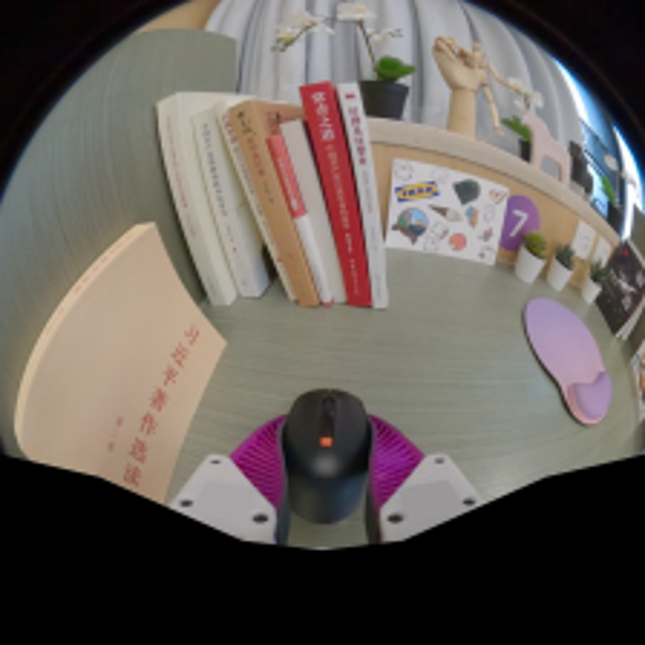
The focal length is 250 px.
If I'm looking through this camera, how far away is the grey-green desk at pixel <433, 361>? I'd estimate 24.3 cm.
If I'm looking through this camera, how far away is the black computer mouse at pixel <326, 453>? I'd estimate 10.6 cm.
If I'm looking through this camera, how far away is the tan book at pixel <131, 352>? I'd estimate 14.6 cm.
